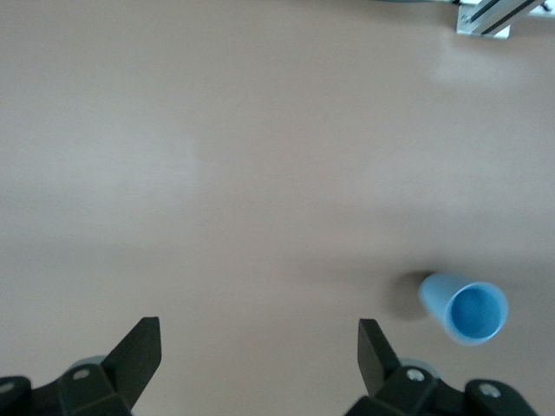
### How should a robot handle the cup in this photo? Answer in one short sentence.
Grip it gently around its sides so that it doesn't get squashed or roll away.

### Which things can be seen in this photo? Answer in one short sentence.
A blue cup, two black gripper fingers and part of a metal frame are in view on a plain pale surface.

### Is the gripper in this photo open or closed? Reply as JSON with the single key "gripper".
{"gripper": "open"}

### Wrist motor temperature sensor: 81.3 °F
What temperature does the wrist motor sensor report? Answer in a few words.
81.3 °F

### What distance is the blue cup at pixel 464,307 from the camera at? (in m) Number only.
0.491

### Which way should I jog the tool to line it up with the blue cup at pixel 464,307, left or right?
right

